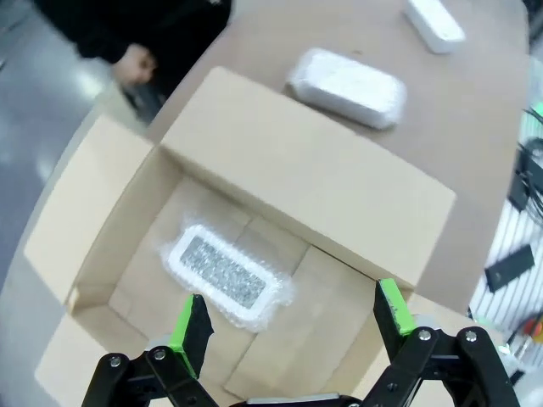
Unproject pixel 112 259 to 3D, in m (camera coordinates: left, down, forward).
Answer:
(0.220, 0.073, 0.383)

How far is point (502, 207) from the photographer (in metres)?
0.419

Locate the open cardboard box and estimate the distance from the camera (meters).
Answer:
(298, 170), 0.331 meters

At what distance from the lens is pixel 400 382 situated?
0.068 m

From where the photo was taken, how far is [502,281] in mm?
513

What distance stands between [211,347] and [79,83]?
6.470 feet

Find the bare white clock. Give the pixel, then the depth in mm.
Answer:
[433,22], 438 mm

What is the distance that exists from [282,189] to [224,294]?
0.149m

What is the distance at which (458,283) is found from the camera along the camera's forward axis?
1.314ft

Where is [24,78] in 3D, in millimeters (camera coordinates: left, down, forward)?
(1947, -1019, 1691)

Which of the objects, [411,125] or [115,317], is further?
[411,125]

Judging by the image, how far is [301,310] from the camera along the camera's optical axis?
15.80 inches

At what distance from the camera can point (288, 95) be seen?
1.540 feet

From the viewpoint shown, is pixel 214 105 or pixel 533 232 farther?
pixel 533 232

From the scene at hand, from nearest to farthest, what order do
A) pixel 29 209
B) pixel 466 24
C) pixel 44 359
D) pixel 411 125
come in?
pixel 44 359
pixel 411 125
pixel 466 24
pixel 29 209

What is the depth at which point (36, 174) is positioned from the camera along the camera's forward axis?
150.2 cm

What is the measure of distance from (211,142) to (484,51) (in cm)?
59.7

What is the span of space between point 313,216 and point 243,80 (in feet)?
0.613

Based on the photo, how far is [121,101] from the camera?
1567mm
